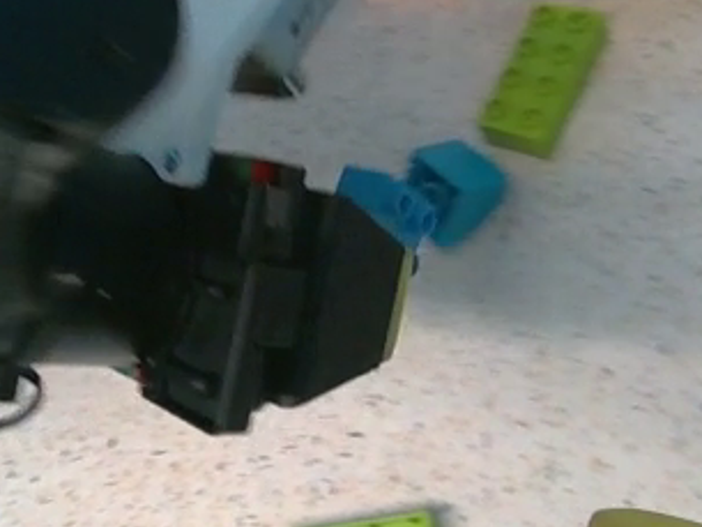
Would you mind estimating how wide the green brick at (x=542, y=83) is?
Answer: The green brick at (x=542, y=83) is roughly 32 millimeters across.
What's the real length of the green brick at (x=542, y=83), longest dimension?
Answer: The object referred to as the green brick at (x=542, y=83) is roughly 67 millimeters long.
